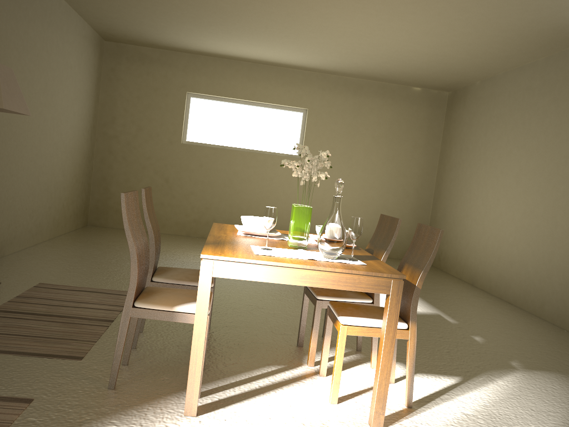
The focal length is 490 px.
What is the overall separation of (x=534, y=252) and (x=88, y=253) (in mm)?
5225

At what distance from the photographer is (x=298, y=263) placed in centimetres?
237

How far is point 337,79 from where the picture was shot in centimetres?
832

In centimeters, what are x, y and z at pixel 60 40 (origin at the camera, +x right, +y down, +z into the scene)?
(-274, -212, 605)

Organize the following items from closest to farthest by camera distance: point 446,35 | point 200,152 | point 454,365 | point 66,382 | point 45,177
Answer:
point 66,382 → point 454,365 → point 446,35 → point 45,177 → point 200,152

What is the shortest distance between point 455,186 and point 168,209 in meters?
4.68

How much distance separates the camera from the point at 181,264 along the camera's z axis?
19.4 feet

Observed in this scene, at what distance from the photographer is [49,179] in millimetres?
6209

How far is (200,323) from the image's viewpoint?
7.66 feet

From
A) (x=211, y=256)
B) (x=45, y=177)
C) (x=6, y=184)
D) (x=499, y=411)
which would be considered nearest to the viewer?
(x=211, y=256)

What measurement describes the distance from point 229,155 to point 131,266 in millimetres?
5880

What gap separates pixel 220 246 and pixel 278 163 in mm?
5810

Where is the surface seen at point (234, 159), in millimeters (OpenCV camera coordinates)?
(-834, -908, 8261)

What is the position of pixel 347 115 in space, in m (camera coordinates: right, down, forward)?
(1.07, -1.67, 8.39)

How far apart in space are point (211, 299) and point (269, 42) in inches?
194

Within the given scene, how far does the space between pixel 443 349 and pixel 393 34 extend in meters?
3.66

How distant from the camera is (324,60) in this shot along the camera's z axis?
7418 mm

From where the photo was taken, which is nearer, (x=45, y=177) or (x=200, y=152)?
(x=45, y=177)

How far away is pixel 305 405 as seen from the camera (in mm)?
2641

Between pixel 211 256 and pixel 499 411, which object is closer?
pixel 211 256

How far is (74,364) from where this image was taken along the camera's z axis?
2.79m

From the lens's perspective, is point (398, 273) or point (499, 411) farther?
point (499, 411)

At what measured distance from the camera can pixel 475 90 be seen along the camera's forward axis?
7532mm
